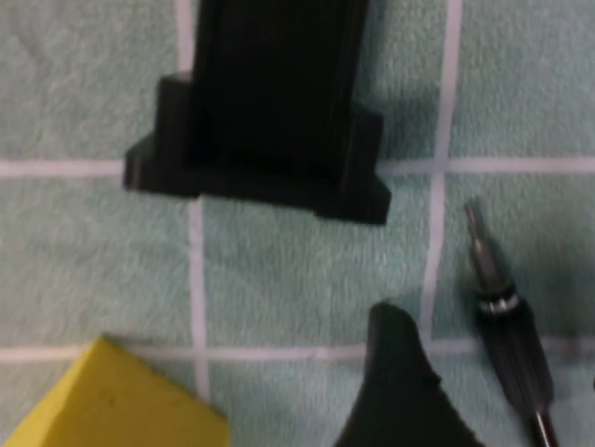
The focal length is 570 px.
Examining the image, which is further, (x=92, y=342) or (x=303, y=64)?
(x=92, y=342)

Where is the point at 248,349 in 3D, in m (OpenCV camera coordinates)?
(-0.011, 0.028, 0.124)

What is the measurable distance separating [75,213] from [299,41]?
5.5cm

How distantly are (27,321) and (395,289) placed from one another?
0.255ft

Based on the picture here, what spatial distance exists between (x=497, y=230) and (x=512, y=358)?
0.027 m

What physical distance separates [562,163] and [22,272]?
110mm

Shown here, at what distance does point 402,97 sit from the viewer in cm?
10.8

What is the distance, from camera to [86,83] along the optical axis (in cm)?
10.6

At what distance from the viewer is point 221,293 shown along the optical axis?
0.393 feet

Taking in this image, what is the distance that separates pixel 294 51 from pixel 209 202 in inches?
1.33

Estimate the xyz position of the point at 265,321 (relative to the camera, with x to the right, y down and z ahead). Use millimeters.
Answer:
(-7, 21, 122)

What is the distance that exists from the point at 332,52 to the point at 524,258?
58 mm

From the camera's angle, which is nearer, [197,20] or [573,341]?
[197,20]

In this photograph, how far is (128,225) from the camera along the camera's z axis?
0.380 ft

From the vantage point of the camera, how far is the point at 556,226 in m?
0.118

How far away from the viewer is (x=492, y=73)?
0.108 metres

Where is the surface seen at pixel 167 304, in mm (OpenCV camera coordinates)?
(-27, 17, 120)

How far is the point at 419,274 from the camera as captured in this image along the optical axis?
0.393 feet

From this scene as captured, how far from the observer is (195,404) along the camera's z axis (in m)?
0.126

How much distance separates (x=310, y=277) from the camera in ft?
0.392
